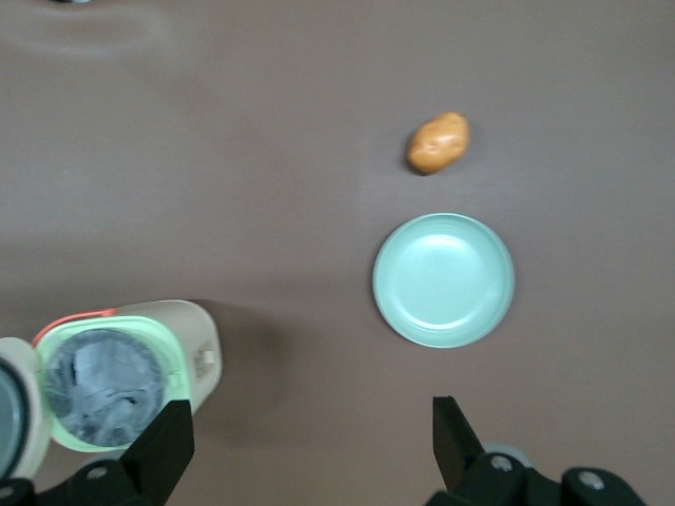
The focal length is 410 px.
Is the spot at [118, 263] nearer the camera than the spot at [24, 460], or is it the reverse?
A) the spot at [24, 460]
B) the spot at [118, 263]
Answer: A) the spot at [24, 460]
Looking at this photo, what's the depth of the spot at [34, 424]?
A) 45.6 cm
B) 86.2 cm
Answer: A) 45.6 cm
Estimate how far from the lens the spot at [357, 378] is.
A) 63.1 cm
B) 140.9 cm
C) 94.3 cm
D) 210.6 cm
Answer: A) 63.1 cm
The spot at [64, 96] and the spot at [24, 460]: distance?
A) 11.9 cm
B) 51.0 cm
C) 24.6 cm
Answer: B) 51.0 cm
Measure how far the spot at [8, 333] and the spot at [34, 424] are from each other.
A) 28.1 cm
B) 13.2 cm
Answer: A) 28.1 cm
